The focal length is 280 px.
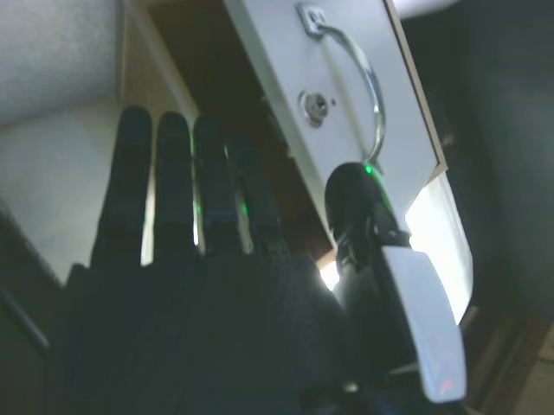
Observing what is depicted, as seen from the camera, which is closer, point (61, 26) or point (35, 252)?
point (61, 26)

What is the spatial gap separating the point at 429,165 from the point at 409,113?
7.2 cm

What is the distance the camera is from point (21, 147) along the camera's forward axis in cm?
30.0

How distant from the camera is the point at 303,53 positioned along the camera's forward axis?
7.12 inches

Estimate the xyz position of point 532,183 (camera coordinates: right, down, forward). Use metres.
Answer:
(0.696, -0.107, 0.718)

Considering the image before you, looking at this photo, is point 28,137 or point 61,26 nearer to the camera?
point 61,26

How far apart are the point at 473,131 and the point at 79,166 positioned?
3.074 ft

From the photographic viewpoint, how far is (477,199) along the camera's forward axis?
0.843 metres

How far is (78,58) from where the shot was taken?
0.234 meters

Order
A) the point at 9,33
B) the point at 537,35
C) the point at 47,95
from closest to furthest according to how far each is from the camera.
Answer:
1. the point at 9,33
2. the point at 47,95
3. the point at 537,35

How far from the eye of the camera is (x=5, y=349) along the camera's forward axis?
38.1 centimetres

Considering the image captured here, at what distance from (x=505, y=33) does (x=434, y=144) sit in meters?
0.551

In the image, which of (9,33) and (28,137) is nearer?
(9,33)

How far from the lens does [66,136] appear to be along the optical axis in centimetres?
32.1

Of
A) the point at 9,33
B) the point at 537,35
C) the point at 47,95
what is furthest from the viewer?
the point at 537,35

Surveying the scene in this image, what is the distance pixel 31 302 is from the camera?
39.3 cm

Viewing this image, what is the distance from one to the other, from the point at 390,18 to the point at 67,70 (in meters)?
0.358

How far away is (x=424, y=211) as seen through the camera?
66.9cm

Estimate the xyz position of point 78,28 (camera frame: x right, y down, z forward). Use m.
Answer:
(-0.152, -0.148, 0.197)

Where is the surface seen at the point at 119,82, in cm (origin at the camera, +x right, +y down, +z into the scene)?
(-17.4, -15.4, 29.3)

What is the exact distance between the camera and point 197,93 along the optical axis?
212mm

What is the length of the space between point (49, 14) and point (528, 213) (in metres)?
1.056

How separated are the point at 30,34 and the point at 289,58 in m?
0.185
